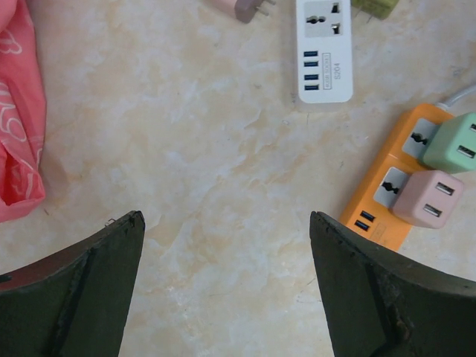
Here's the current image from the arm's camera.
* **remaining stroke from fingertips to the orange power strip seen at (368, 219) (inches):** 2.8
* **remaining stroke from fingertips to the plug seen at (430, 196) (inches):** 2.3
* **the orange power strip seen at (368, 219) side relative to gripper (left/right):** right
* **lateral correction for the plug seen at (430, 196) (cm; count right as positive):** +14.9
